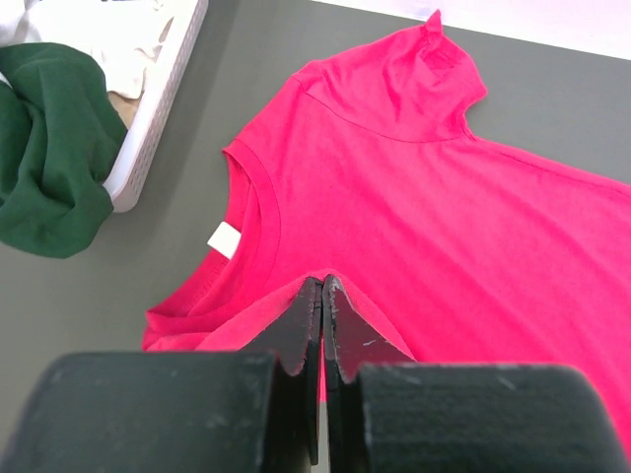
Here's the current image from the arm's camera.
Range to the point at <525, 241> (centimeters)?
39.0 centimeters.
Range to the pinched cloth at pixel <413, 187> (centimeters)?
39.9 centimeters.
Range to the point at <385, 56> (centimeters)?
43.6 centimeters.
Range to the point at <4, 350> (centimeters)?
33.8 centimeters.
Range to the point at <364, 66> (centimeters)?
43.6 centimeters.
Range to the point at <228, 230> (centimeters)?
36.1 centimeters.
